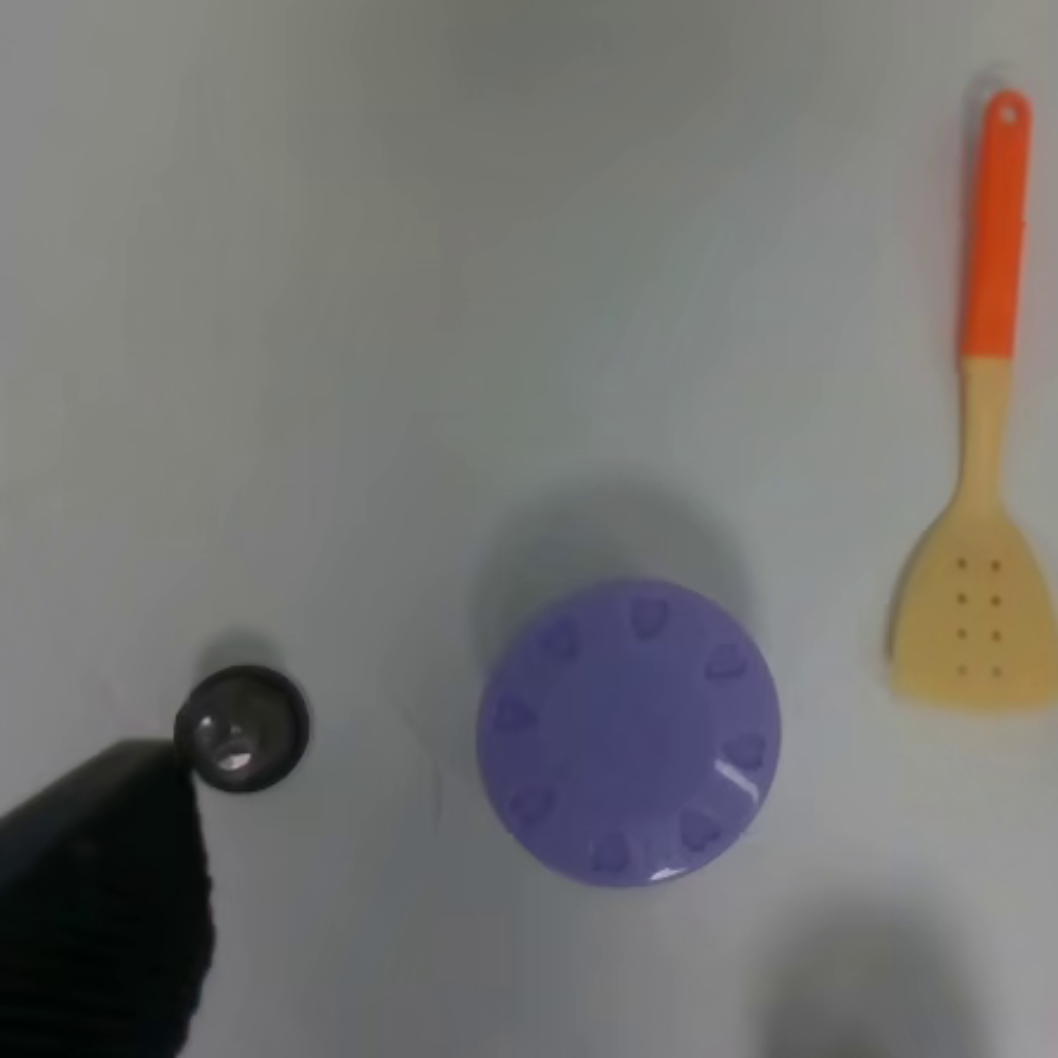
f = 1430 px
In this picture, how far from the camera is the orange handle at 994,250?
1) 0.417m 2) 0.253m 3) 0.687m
1
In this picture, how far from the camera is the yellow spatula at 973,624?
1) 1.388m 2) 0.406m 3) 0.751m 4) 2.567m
2
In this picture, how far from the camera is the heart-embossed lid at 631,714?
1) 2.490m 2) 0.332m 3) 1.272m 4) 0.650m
2
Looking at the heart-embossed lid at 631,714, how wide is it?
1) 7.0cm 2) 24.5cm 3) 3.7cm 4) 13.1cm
1
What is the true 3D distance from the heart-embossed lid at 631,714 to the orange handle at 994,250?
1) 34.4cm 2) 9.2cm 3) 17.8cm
3
